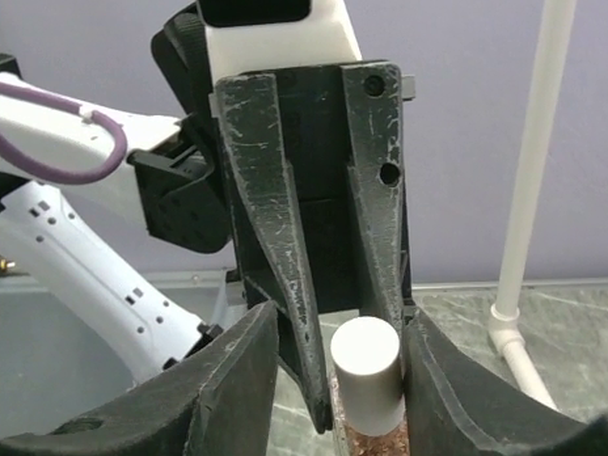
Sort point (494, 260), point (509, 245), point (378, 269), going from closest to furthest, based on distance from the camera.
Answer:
1. point (378, 269)
2. point (509, 245)
3. point (494, 260)

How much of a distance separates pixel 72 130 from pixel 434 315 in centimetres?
50.5

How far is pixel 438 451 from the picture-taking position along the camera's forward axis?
71 mm

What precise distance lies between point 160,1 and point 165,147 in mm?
351

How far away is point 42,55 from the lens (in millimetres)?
672

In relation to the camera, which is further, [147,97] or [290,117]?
[147,97]

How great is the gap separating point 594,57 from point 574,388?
1.225 feet

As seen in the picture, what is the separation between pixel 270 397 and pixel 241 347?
0.031 meters

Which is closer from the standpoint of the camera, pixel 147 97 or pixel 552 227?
pixel 147 97

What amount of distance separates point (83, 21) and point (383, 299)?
588mm

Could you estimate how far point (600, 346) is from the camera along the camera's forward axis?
0.647 metres

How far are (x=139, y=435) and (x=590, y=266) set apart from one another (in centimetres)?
83.8

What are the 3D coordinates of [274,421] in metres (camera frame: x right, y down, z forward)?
(-0.031, 0.209, 0.615)

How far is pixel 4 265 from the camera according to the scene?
0.876 meters

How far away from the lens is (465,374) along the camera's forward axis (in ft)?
0.303

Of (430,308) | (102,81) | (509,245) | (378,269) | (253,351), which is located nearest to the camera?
(253,351)

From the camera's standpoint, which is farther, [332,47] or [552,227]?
[552,227]

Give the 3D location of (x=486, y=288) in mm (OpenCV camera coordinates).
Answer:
(251, 83, 757)

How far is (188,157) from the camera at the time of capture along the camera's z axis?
33.2cm

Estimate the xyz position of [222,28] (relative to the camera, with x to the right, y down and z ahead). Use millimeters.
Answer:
(-28, -70, 203)

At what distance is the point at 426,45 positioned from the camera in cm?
62.6

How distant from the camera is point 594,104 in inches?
25.50

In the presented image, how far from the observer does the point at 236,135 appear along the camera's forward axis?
19.4cm
